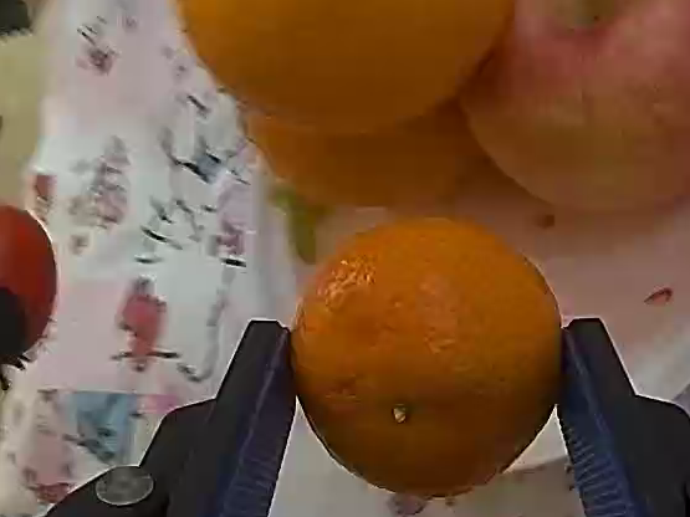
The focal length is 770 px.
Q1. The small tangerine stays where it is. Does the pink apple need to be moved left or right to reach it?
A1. Left

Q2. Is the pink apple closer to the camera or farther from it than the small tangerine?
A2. Farther

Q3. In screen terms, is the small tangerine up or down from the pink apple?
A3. Down

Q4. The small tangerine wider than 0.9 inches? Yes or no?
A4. Yes

